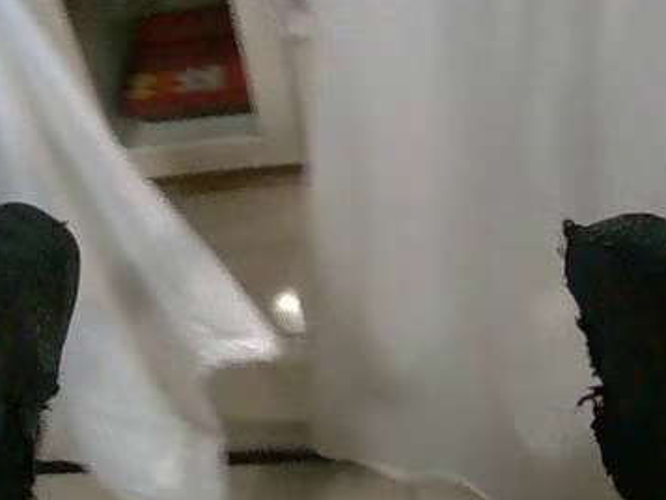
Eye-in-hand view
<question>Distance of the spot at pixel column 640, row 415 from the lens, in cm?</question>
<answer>9.2 cm.</answer>
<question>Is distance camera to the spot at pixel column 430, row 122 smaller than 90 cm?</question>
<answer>Yep.</answer>
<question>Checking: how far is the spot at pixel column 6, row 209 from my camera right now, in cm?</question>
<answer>9.2 cm.</answer>
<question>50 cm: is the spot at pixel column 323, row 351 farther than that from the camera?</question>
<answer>Yep.</answer>
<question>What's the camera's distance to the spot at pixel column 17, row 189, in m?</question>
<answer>0.391 m.</answer>
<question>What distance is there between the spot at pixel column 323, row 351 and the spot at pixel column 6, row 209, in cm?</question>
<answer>63.0 cm.</answer>
